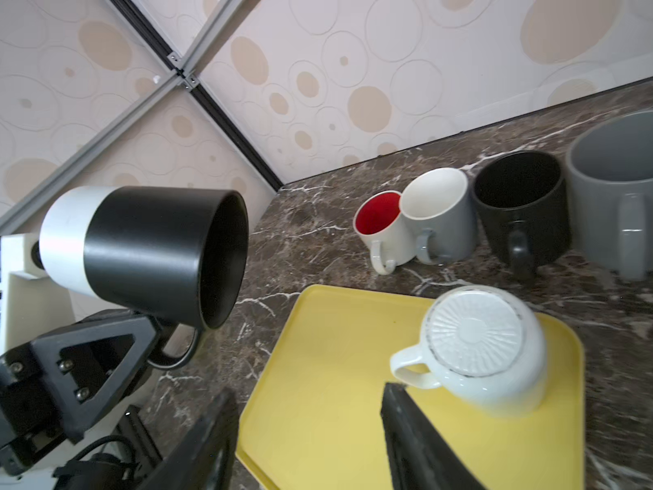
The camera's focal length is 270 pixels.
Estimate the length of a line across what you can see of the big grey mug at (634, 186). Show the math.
Physical span ≈ 13.3 cm
Edges: (634, 112), (634, 279)
Span in pixels = 279 - 112 = 167 px
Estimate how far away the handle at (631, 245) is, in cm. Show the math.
Physical span ≈ 6.5 cm
Edges: (631, 193), (632, 279)
Span in pixels = sqrt((632 - 631)^2 + (279 - 193)^2) = 86 px
Distance from the camera = focal length * physical span / span in pixels = 270 * 6.5 / 86 = 20.4 cm
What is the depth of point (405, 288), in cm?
40.3
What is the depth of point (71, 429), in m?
0.18
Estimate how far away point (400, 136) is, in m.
0.64
